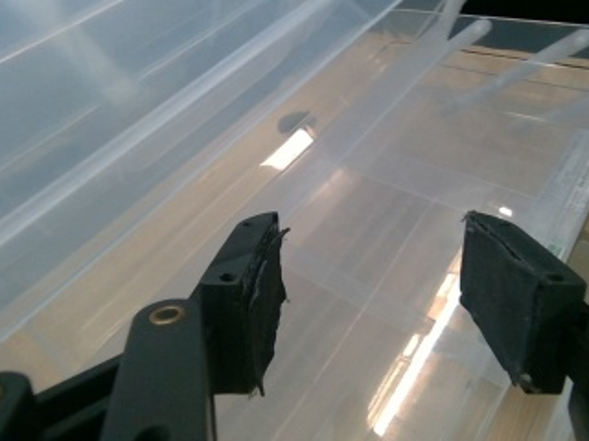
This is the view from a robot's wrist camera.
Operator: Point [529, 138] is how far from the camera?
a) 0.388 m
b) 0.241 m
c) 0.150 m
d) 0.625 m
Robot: a
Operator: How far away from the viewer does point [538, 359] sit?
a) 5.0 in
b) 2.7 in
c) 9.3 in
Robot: b
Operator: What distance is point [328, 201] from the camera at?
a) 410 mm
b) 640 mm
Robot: a
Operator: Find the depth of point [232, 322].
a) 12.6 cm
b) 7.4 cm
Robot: b
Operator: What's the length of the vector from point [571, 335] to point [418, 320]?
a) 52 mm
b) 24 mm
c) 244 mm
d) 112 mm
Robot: c
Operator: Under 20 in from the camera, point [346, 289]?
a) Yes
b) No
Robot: a
